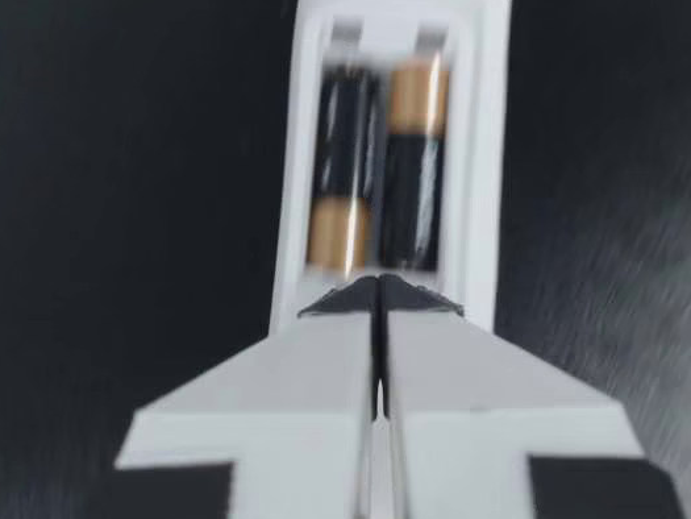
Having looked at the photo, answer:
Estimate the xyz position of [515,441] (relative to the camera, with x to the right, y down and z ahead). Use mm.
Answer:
(13, 14, 62)

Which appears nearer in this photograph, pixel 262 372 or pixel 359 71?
pixel 262 372

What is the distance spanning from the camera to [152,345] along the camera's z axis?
8.01 inches

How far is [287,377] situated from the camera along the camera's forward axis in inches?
3.00

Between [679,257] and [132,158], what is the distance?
0.136 metres

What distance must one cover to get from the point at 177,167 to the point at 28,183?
1.45 inches

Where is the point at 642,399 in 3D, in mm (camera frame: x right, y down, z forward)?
(71, 33, 197)

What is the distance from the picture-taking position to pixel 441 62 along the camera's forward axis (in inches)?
7.72

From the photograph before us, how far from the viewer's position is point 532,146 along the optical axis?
205 millimetres

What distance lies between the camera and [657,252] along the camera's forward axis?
20.1 centimetres

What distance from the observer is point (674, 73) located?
20.7 centimetres

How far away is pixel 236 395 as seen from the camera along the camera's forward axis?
7.1cm

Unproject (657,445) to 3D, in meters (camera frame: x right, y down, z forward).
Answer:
(0.074, 0.044, 0.195)

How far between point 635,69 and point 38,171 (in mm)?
151

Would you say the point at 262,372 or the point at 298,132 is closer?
the point at 262,372

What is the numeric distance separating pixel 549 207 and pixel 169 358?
99 mm

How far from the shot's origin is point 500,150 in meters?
0.202

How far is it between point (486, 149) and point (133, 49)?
0.092m

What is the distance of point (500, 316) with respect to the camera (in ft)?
0.659

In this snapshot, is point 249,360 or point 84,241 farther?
point 84,241

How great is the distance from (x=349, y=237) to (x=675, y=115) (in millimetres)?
88
